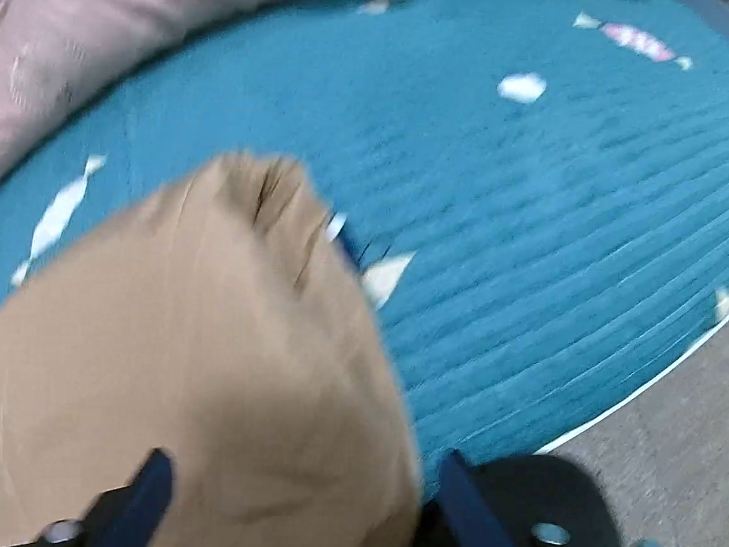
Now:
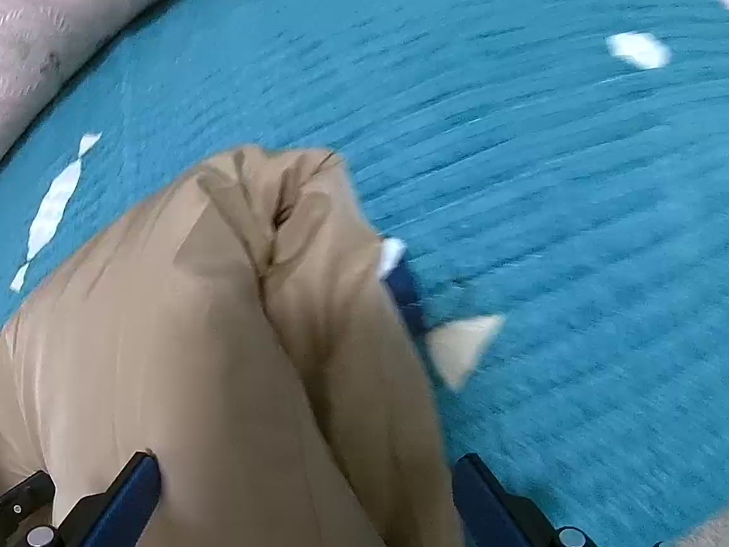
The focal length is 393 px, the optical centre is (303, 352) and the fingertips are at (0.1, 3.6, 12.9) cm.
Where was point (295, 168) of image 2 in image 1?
[275, 166]
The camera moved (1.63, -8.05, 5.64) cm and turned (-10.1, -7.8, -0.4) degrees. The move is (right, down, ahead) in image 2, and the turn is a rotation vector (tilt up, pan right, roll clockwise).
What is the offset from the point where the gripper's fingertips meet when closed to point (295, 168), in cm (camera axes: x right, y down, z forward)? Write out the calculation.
In image 1: (275, 166)
Lens distortion: too large to triangulate
Depth by eye ~ 14.0 cm
Right of the camera ~ -0.3 cm
Down from the camera ~ -7.1 cm
From the fingertips = (right, down, depth) - fingertips = (-0.3, -7.1, 14.0) - (0.1, 3.6, 12.9) = (-0.4, -10.7, 1.1) cm
Between the fingers? no
